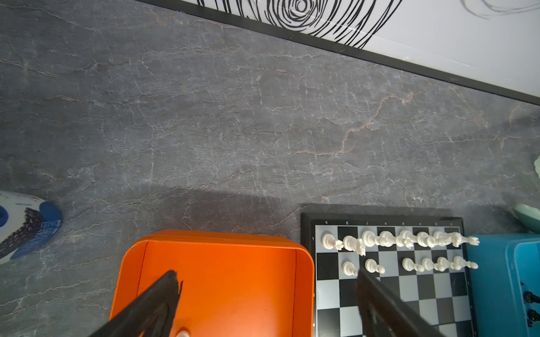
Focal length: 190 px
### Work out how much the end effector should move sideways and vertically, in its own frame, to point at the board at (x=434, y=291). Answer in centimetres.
The in-plane displacement from the gripper axis to the board at (x=434, y=291) amounts to 24.4 centimetres to the right and 18.3 centimetres down.

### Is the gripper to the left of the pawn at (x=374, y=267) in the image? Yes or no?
yes

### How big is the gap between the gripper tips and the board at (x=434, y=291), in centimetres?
Measured from the fingertips, the board at (x=434, y=291) is 32.4 centimetres away.

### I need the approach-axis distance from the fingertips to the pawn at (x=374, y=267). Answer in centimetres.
The forward distance from the fingertips along the gripper's pointing direction to the pawn at (x=374, y=267) is 10.7 centimetres.

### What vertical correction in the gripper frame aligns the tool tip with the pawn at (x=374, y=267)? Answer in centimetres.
The TCP, moving up or down in the end effector's frame to center on the pawn at (x=374, y=267), needs to go 13.0 centimetres down.

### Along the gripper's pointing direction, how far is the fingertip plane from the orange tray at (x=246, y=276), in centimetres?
The forward offset of the orange tray at (x=246, y=276) from the gripper's fingertips along the approach axis is 9.3 centimetres.

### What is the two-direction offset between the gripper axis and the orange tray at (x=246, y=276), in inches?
To line the gripper up with the orange tray at (x=246, y=276) in its own frame, it should move 1.0 inches to the left and 5.0 inches down.

